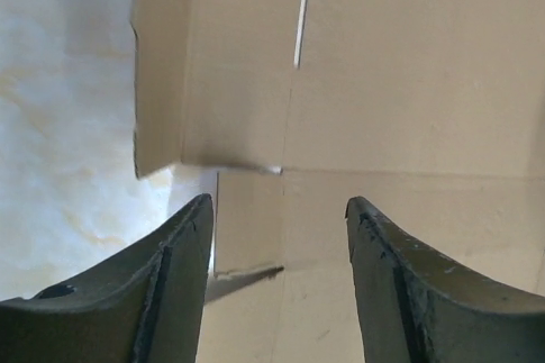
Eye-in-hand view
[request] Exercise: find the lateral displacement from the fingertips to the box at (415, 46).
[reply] 8.7 centimetres to the right
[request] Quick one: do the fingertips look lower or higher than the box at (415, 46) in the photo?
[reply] lower
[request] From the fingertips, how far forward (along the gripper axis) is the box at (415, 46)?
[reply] 16.3 centimetres
